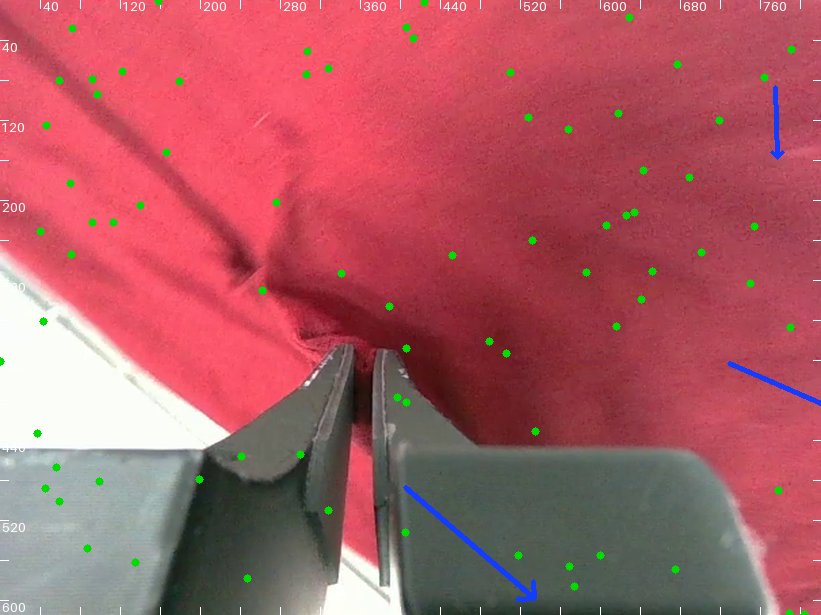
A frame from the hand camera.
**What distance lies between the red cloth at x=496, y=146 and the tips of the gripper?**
3 inches

